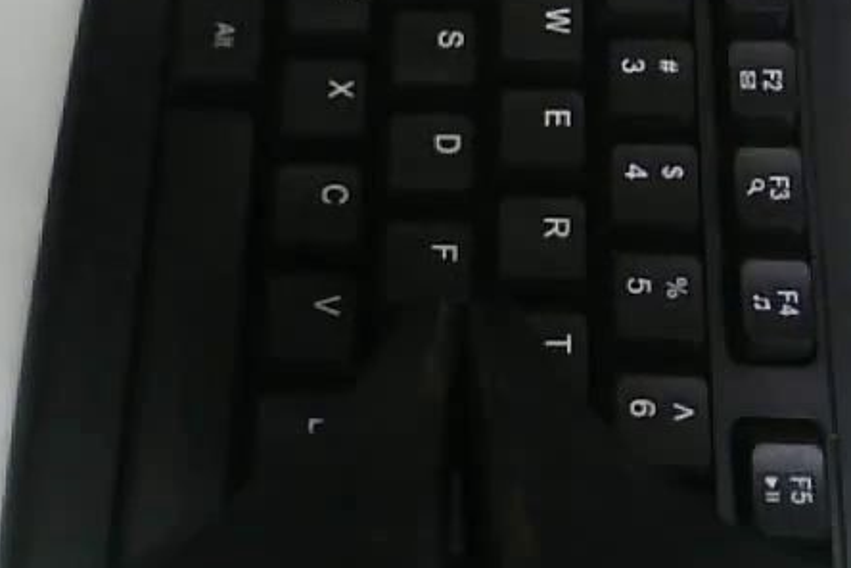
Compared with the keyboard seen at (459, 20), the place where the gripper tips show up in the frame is lower.
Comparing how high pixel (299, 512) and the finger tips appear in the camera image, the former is lower.
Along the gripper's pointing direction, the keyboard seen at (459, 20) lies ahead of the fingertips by 0.06 metres.
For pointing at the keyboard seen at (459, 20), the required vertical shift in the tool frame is up.
